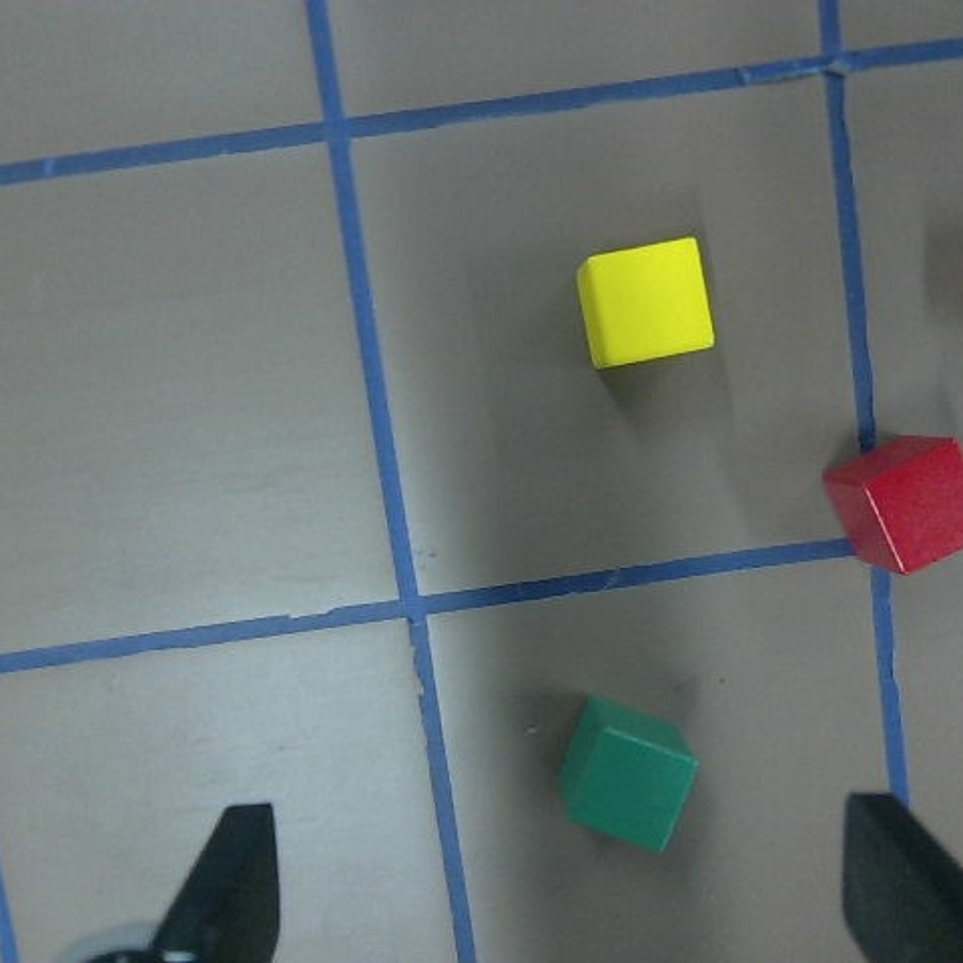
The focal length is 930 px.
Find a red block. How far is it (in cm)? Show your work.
Location: (905, 500)
Endpoints: (883, 445), (935, 560)
Span in pixels = √((935 − 883)² + (560 − 445)²) = 126 px
Actual span ≈ 6.4 cm
Depth = focal length × actual span / span in pixels = 930 × 6.4 / 126 = 47.2 cm
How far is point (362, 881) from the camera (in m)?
0.51
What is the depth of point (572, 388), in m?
0.49
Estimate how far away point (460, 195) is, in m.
0.48
